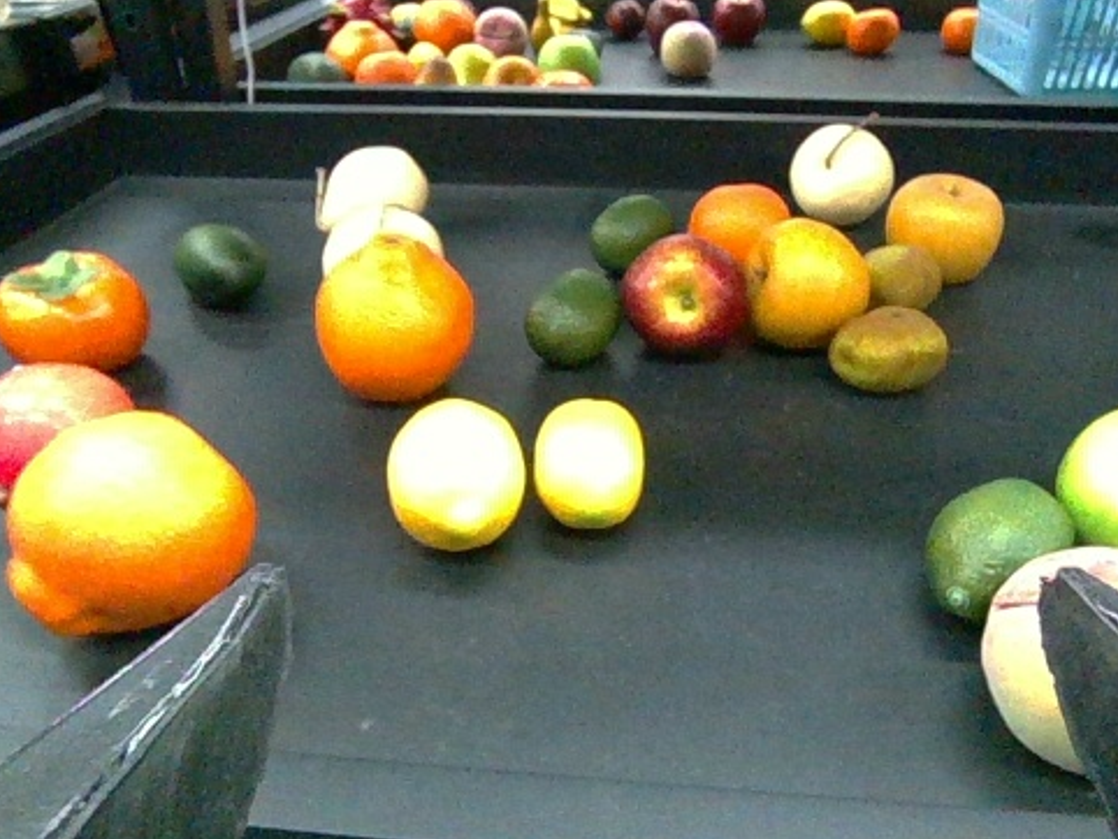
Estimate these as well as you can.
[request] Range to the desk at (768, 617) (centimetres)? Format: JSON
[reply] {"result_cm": 43.4}
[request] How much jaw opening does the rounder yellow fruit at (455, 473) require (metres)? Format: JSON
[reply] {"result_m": 0.070}
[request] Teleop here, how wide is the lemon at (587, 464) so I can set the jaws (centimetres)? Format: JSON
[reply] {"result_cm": 5.9}
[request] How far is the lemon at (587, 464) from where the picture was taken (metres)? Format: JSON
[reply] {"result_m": 0.472}
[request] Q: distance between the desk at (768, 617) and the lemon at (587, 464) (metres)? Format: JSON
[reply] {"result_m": 0.116}
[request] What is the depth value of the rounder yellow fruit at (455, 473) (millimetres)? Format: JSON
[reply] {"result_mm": 447}
